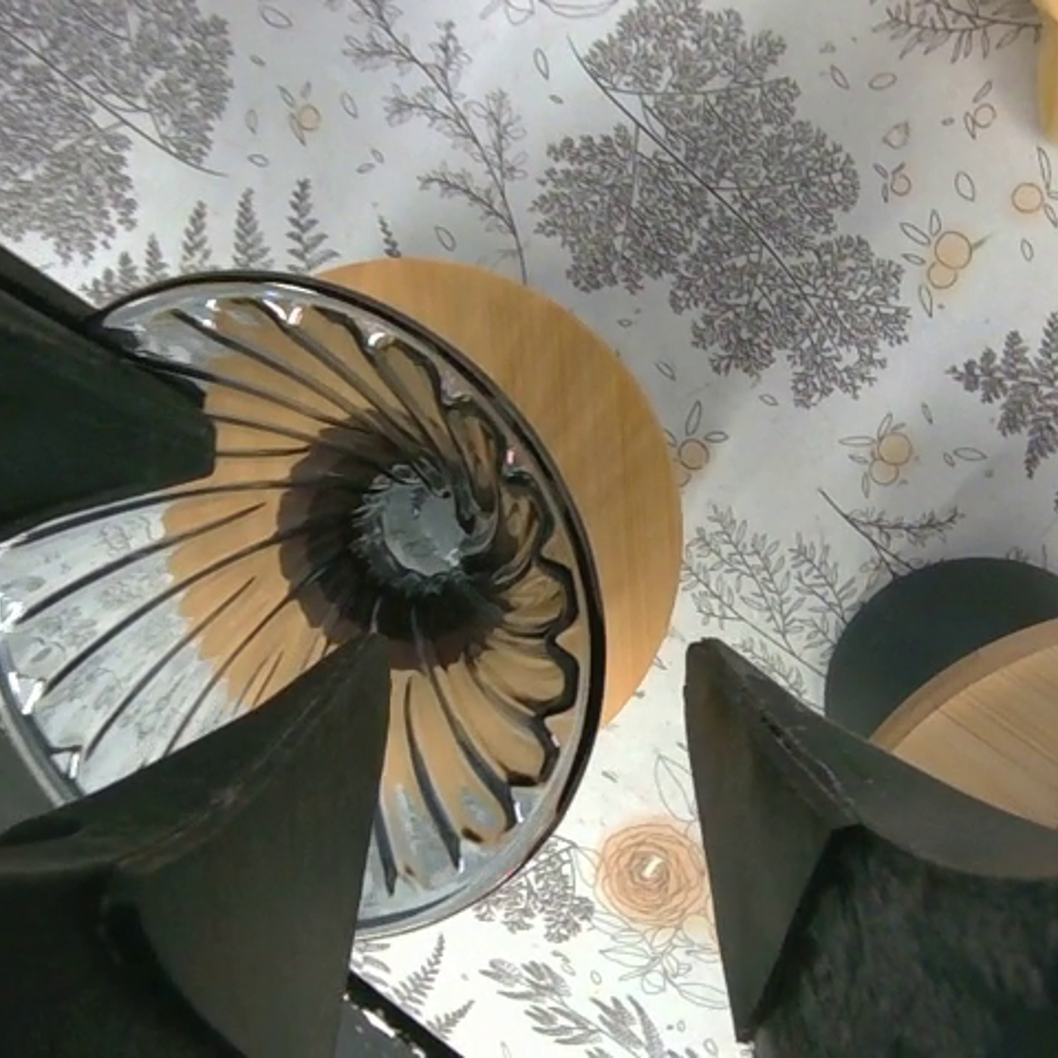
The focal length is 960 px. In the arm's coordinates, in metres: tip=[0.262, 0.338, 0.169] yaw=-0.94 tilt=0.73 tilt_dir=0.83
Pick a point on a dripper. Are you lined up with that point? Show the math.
Dripper: at (256, 574)
Going straight down, the gripper lands at: (538, 651)
Gap right in the image: about -0.068 m
Gap up in the image: about 0.003 m
Image right, in the arm's axes = (cos(yaw), sin(yaw)) = (cos(-0.94), sin(-0.94)) = (0.590, -0.808)
Image up, in the arm's axes = (-sin(yaw), cos(yaw)) = (0.808, 0.590)
Move = gap right * image right + gap up * image up = -0.068 * (0.590, -0.808) + 0.003 * (0.808, 0.590) = (-0.038, 0.057) m
Target = tip + move = (0.262, 0.338) + (-0.038, 0.057) = (0.224, 0.395) m
Distance to move = sqrt((-0.038)^2 + 0.057^2) = 0.069 m
Lined up (within 0.02 m)? 0.069 >= 0.02, so no
